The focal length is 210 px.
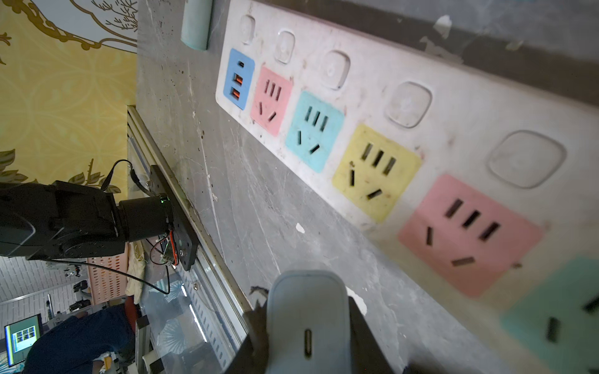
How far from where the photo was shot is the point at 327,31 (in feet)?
0.352

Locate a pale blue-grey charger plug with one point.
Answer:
(308, 292)

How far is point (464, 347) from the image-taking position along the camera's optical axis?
11.0 cm

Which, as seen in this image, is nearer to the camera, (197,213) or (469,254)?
(469,254)

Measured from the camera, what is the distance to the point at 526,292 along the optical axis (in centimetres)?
6.9

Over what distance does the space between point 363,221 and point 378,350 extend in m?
0.051

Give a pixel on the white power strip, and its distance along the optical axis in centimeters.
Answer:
(373, 106), 9.6 centimeters

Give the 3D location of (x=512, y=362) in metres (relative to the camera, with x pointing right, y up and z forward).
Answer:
(0.073, -0.057, 0.074)

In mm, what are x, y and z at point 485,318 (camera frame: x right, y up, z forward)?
(67, -45, 77)

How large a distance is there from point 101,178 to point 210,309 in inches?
21.06

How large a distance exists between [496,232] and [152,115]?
50.8cm

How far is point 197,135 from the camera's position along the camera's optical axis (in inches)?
11.23

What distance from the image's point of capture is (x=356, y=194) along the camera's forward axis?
10.6 cm

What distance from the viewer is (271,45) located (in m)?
0.133

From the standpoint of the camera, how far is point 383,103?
0.093m

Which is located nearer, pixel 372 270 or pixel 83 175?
pixel 372 270

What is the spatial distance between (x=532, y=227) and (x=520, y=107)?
0.118 feet

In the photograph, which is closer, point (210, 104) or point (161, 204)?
point (210, 104)

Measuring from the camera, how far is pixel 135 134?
0.494m
